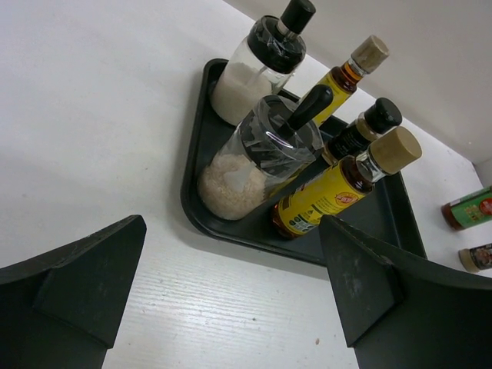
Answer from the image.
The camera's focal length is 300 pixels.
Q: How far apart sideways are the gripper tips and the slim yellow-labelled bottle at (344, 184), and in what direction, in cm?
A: right by 9.0
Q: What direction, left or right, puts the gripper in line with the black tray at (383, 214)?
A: right
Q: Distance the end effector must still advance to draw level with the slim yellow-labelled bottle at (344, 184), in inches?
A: 3.0
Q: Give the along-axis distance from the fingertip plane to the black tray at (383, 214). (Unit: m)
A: 0.165
